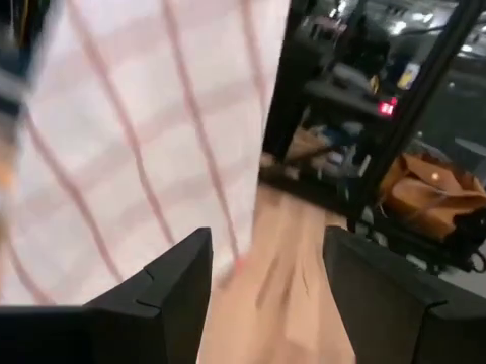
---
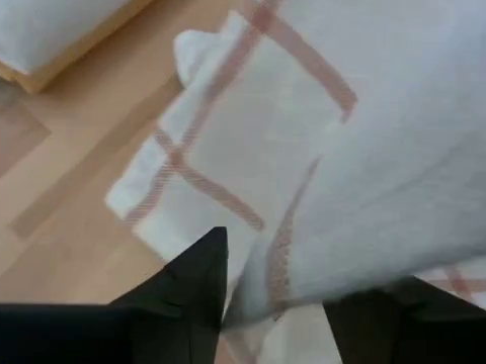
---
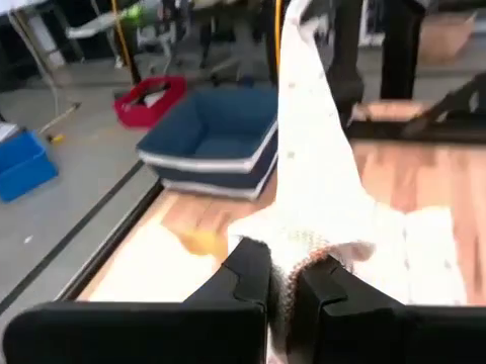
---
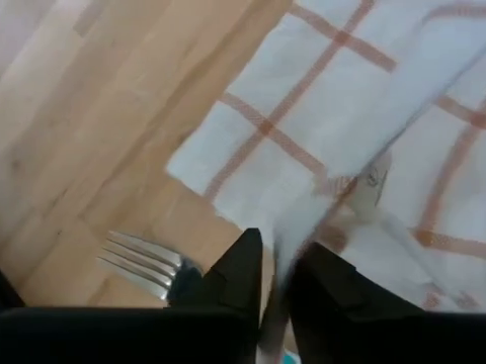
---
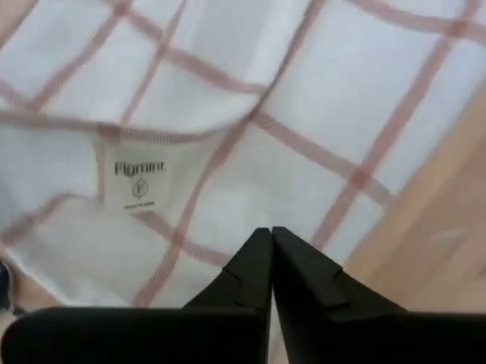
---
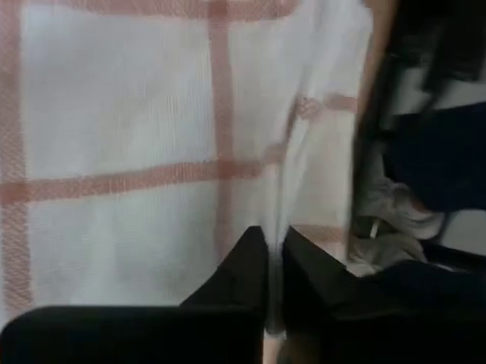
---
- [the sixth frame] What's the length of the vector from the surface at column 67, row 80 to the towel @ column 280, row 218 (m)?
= 0.089
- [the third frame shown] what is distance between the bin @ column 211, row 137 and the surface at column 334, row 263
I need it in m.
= 0.870
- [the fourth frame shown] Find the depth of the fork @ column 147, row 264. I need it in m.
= 0.192
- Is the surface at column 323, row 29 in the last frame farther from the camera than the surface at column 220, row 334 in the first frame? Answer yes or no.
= no
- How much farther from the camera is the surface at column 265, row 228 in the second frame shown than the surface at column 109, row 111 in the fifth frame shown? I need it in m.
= 0.039
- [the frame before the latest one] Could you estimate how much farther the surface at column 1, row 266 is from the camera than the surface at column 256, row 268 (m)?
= 0.083
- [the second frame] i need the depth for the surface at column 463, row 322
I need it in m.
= 0.044
